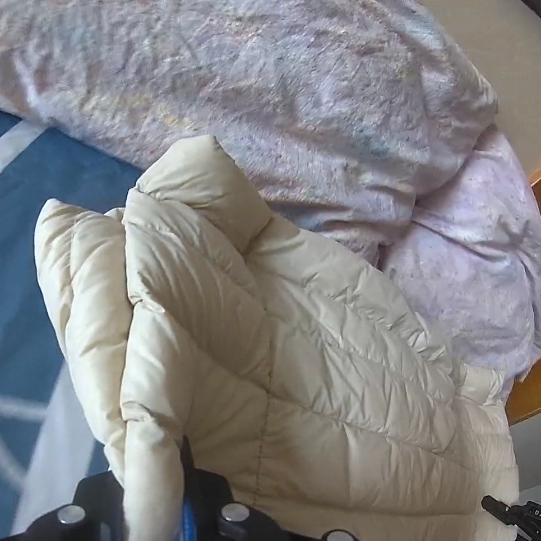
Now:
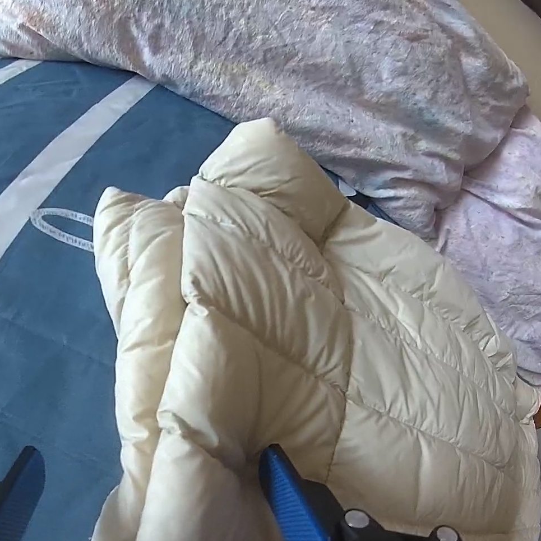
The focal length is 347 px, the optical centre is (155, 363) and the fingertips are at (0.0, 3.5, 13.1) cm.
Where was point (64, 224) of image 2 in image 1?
out of view
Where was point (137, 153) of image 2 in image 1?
[0, 236]
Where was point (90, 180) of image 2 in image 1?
out of view
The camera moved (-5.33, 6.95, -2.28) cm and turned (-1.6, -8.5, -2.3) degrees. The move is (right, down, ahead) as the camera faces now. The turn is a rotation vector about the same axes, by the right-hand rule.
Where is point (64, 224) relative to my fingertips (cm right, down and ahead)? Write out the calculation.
Match in image 1: out of view, so can't triangulate
Depth: about 18.2 cm
Right of the camera: about -5.2 cm
Down from the camera: about -7.9 cm
From the fingertips = (right, down, depth) - fingertips = (-5.2, -7.9, 18.2) - (0.0, 3.5, 13.1) = (-5.2, -11.4, 5.1) cm
Between the fingers? no
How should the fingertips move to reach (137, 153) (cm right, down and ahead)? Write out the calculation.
Match in image 1: (0, 236)
Lens distortion: too large to triangulate
Depth: about 22.2 cm
Right of the camera: about -1.3 cm
Down from the camera: about -15.5 cm
From the fingertips = (right, down, depth) - fingertips = (-1.3, -15.5, 22.2) - (0.0, 3.5, 13.1) = (-1.3, -19.0, 9.1) cm
Between the fingers? no
